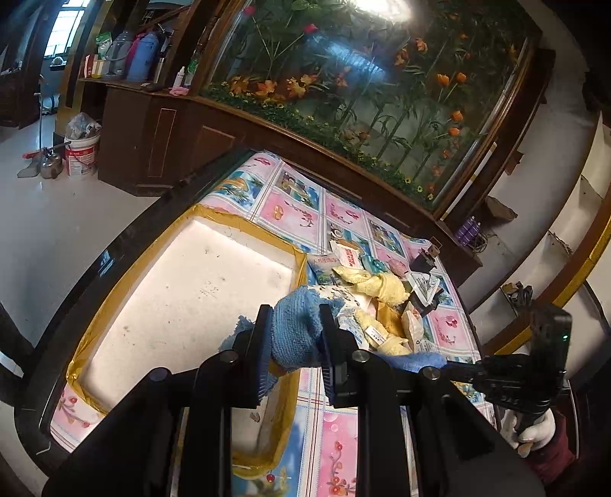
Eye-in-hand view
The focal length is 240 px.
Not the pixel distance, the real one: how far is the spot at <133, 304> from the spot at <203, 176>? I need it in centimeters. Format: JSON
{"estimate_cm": 33.1}
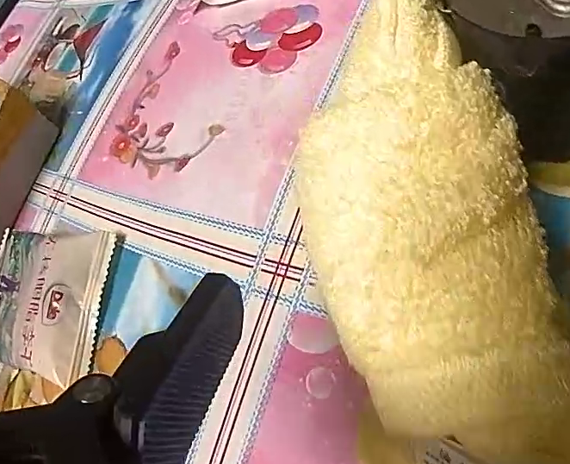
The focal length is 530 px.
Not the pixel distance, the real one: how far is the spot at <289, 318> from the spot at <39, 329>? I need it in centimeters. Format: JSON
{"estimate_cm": 11.5}
